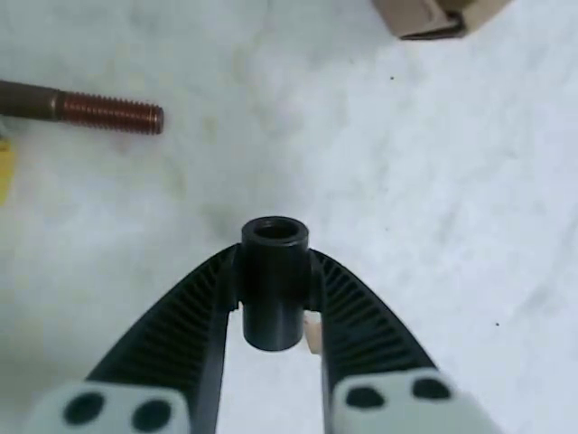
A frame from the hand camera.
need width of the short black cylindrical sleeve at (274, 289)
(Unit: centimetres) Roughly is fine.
About 2 centimetres across.
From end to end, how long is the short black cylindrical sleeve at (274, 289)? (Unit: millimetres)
Best guess, 42 millimetres.
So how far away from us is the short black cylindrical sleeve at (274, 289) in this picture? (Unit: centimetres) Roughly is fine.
Depth: 12 centimetres.
